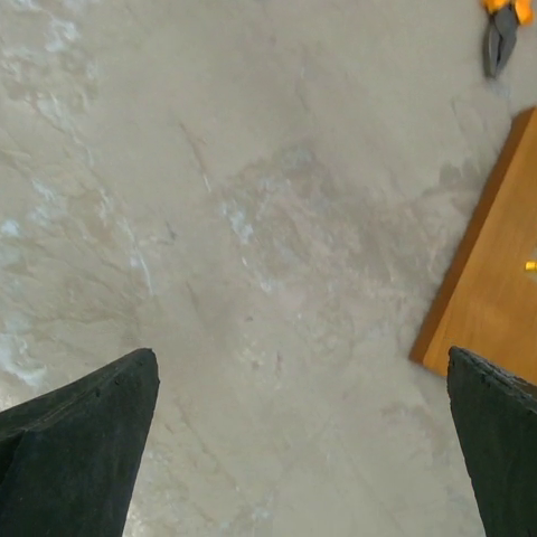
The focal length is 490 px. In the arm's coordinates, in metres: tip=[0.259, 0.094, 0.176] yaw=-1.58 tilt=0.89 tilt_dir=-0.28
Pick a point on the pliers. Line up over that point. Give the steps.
Pliers: at (502, 22)
Spot straight below the gripper: (222, 325)
Error right in the picture ≈ 0.203 m
Error up in the picture ≈ 0.221 m
Picture right, in the arm's axes = (cos(yaw), sin(yaw)) = (cos(-1.58), sin(-1.58)) = (-0.009, -1.000)
Picture up, in the arm's axes = (-sin(yaw), cos(yaw)) = (1.000, -0.009)
Move = error right × picture right + error up × picture up = 0.203 × (-0.009, -1.000) + 0.221 × (1.000, -0.009) = (0.219, -0.205) m
Goal = tip + move = (0.259, 0.094) + (0.219, -0.205) = (0.478, -0.111) m
Length of the move = √(0.219² + (-0.205)²) = 0.300 m
Already lined up (within 0.02 m)? 0.300 ≥ 0.02, so no
